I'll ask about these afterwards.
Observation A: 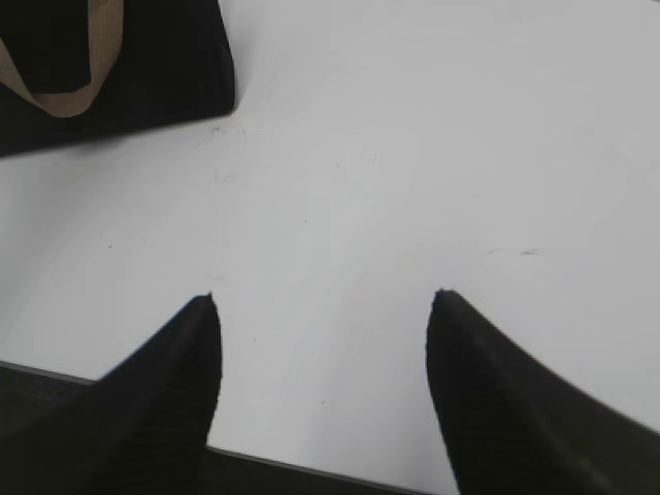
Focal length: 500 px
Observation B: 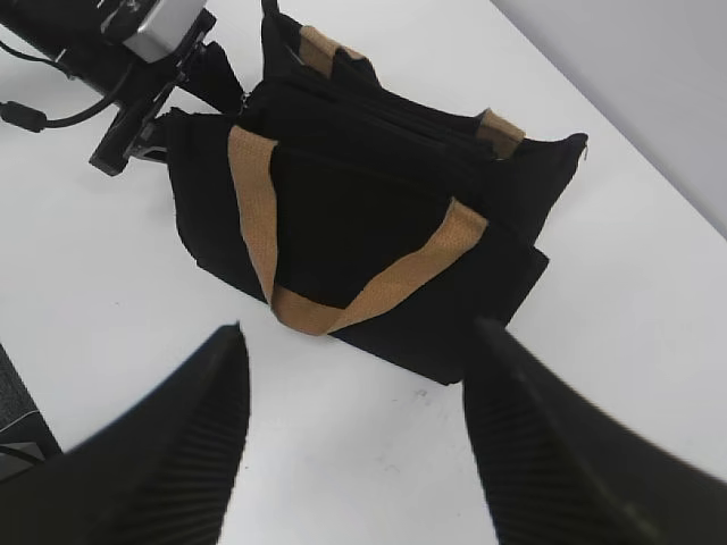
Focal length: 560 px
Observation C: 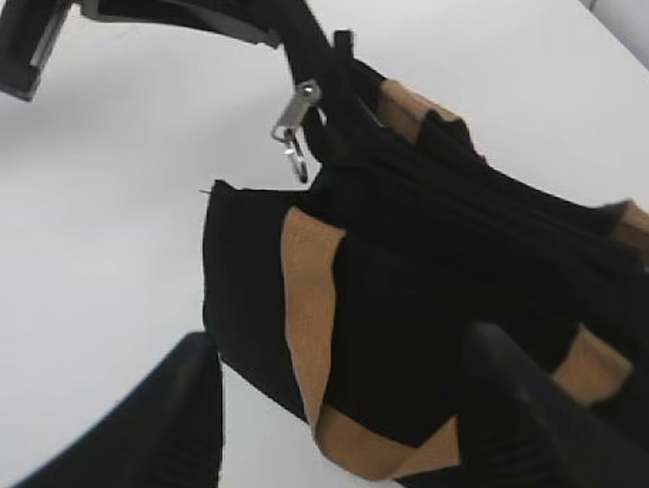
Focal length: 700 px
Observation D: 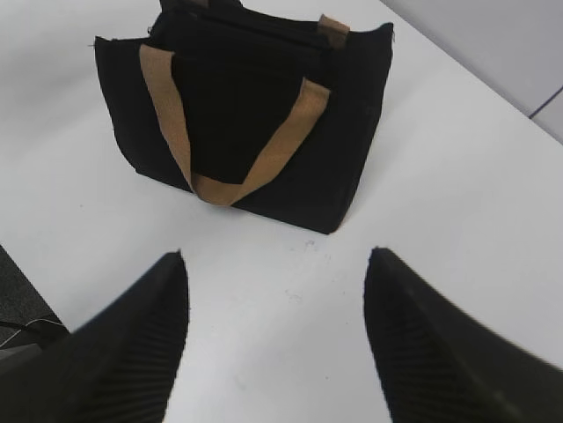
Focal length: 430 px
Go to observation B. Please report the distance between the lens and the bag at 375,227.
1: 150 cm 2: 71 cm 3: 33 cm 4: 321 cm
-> 3
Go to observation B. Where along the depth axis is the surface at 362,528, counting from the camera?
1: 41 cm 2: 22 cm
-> 1
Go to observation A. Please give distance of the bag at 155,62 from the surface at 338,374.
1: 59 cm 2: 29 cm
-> 2
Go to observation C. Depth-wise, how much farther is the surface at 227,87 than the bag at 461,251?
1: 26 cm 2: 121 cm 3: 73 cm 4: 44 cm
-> 1
